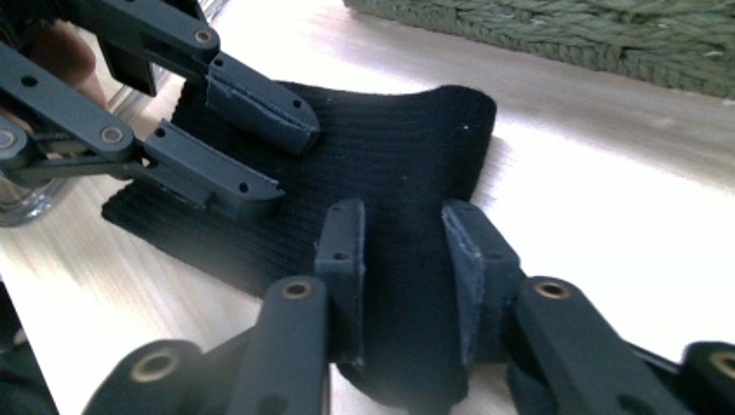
Q: Straight-line distance, the spot at (669, 316) to the spot at (238, 77)? Use centimeters. Format: JSON
A: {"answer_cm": 13.6}
Q: From the camera, how far is the spot at (669, 316)? Use centimeters. Format: JSON
A: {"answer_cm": 8.7}
Q: which one closer to camera, the spot at (376, 37) or the spot at (539, 280)? Format: JSON
A: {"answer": "spot at (539, 280)"}
Q: Which of these two is further from the camera: the spot at (402, 200), the spot at (275, 139)? Format: JSON
A: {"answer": "spot at (275, 139)"}
Q: Which lies at the greater depth: the spot at (450, 283) or the spot at (238, 77)? Format: JSON
A: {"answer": "spot at (238, 77)"}
Q: How far is it from the spot at (539, 280) over to the spot at (402, 200)? Use centimeters. Format: JSON
A: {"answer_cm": 4.0}
